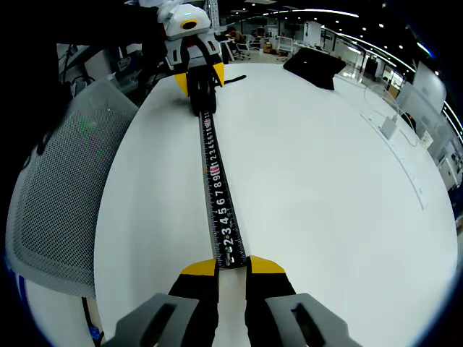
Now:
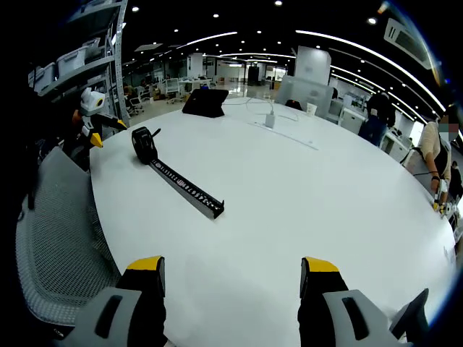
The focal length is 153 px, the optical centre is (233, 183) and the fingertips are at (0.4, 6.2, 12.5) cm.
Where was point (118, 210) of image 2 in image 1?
[130, 168]
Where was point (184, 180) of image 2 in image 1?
[219, 159]
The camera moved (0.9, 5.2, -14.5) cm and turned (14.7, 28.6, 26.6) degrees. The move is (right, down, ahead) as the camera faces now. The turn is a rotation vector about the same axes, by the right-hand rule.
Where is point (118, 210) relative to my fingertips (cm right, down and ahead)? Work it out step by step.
Same point in image 1: (130, 168)
Lens distortion: large, but it has little effect on this depth
Corrected for the turn = (130, 168) rotated by (-14.7, -28.6, -26.6) degrees = (-55, 333)
Disparity in x = -55 − 118 = -173 px
Pixels from centre = -55 − 233 = -288 px
Depth = (focal length × move right − pixels from centre × move ahead) ÷ disparity = (153 × 0.9 − (-288) × (-14.5)) ÷ (-173) = (137.7 − 4176) ÷ (-173) = -4038.3 ÷ (-173) = 23.3 cm
Right of the camera ≈ -22.4 cm
Down from the camera ≈ 5.2 cm
From the fingertips = (right, down, depth) − fingertips = (-22.4, 5.2, 23.3) − (0.4, 6.2, 12.5) = (-22.8, -1.0, 10.8) cm
Between the fingers? no
